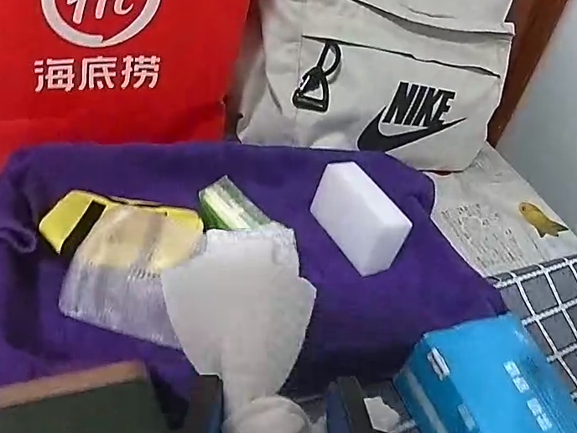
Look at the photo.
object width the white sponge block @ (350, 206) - 2 inches
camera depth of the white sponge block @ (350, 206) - 16 inches
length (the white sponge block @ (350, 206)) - 3 inches
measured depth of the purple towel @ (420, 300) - 16 inches
